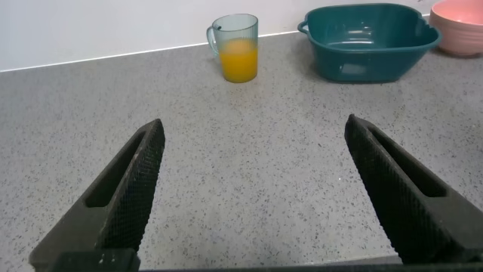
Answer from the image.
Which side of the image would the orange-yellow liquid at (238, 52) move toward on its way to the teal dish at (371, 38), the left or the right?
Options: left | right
right

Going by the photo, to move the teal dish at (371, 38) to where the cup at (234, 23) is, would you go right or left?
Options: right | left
left

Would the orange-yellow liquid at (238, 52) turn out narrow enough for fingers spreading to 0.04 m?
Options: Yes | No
No

